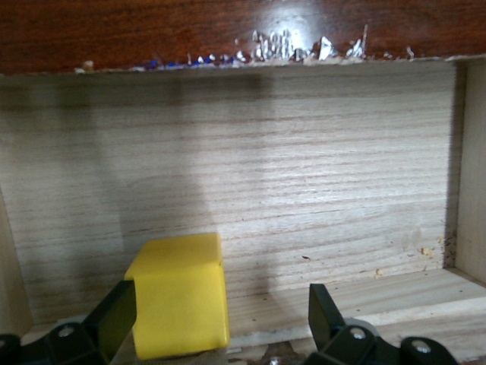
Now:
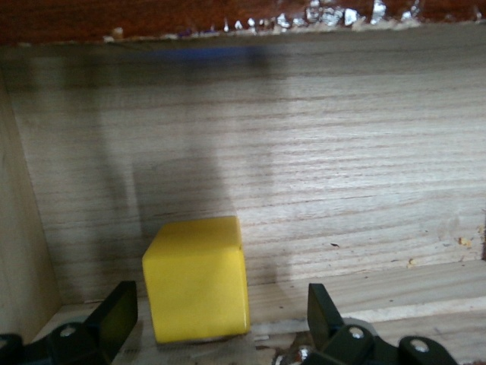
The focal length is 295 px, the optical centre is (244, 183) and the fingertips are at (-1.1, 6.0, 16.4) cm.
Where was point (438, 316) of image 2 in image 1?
[401, 324]
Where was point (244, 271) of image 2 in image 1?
[223, 285]
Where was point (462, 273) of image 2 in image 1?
[424, 281]
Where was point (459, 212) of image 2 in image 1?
[420, 224]
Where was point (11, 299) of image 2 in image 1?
out of view
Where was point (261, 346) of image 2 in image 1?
[233, 359]
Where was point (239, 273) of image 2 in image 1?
[219, 287]
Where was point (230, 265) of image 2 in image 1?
[210, 280]
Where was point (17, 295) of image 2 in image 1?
out of view
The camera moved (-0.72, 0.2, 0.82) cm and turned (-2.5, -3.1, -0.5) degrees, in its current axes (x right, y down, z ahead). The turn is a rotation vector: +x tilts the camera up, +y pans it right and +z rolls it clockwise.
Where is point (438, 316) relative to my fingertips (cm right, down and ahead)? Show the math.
In image 1: (401, 324)
Lens distortion: small
Corrected for the turn = (401, 324) rotated by (2.5, 3.1, 0.5) degrees = (417, 314)
Disparity in x = 417 − 438 = -21 px
Pixels from centre = 417 − 244 = 173 px
Depth = (focal length × move right − pixels from centre × move ahead) / disparity = (295 × (-0.72) − 173 × 0.82) / (-21) = (-212.4 − 141.86) / (-21) = -354.26 / (-21) = 16.9 cm
Right of the camera = (x − centre x) × depth / focal length = (438 − 244) × 16.9 / 295 = 11.1 cm
Down from the camera = (y − centre y) × depth / focal length = (316 − 183) × 16.9 / 295 = 7.6 cm
Offset = (right, down, depth) − fingertips = (11.1, 7.6, 16.9) − (-1.1, 6.0, 16.4) = (12.2, 1.6, 0.5) cm
Is that point where the fingertips would close? no
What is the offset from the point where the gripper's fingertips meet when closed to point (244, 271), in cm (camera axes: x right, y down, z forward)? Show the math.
In image 1: (223, 285)
Lens distortion: small
Corrected for the turn = (223, 285) rotated by (2.5, 3.1, 0.5) degrees = (238, 270)
Disparity in x = 238 − 244 = -6 px, too small to triangulate
Depth ≈ 14.8 cm
Right of the camera = (x − centre x) × depth / focal length = (244 − 244) × 14.8 / 295 = 0.0 cm
Down from the camera = (y − centre y) × depth / focal length = (271 − 183) × 14.8 / 295 = 4.4 cm
Offset = (right, down, depth) − fingertips = (0.0, 4.4, 14.8) − (-1.1, 6.0, 16.4) = (1.1, -1.6, -1.6) cm
Is that point where the fingertips would close? maybe
